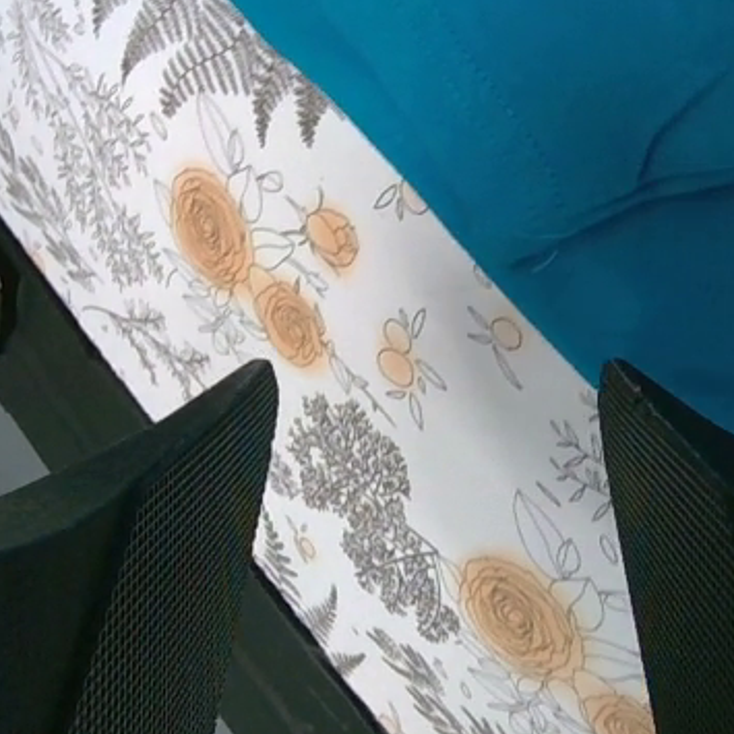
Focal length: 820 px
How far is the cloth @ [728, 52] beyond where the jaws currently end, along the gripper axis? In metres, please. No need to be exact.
0.03 metres

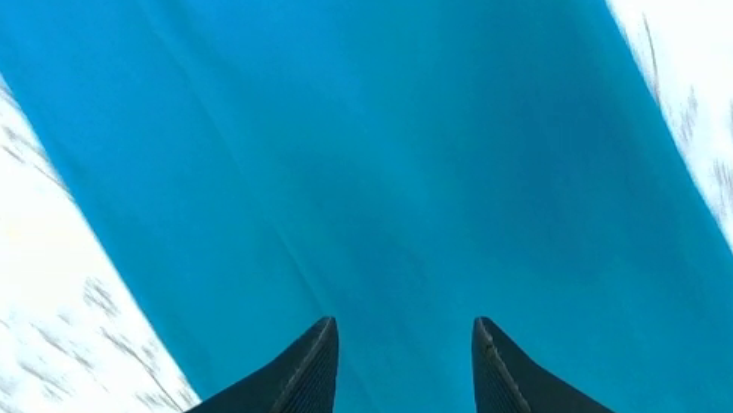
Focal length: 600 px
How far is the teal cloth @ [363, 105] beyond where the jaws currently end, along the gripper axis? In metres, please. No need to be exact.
0.08 metres

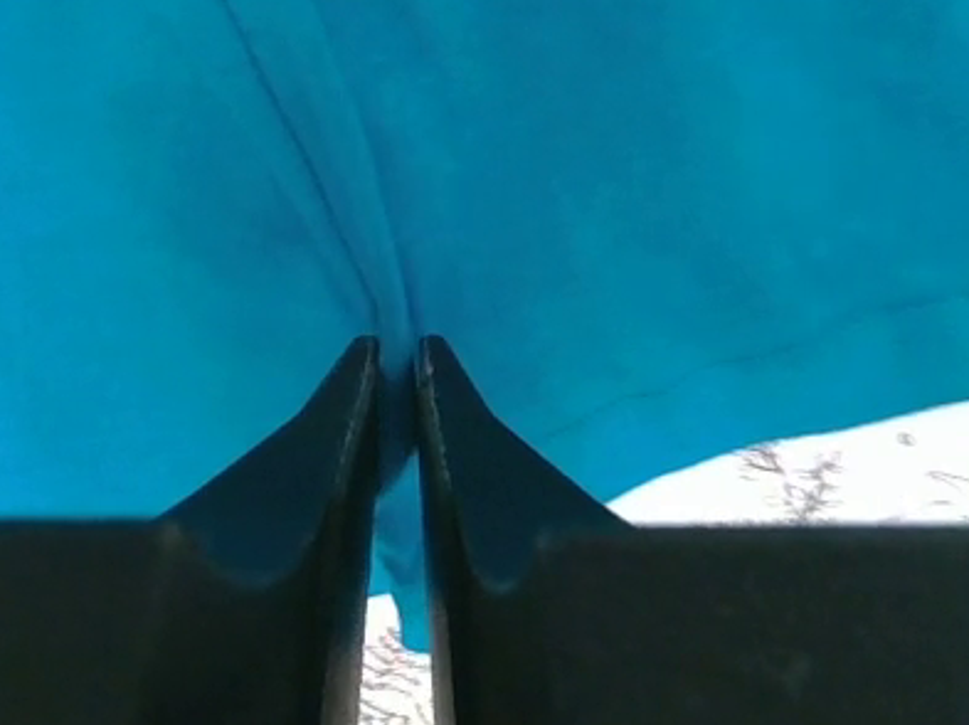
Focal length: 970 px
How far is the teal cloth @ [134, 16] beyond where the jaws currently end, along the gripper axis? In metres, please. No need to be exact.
0.03 metres

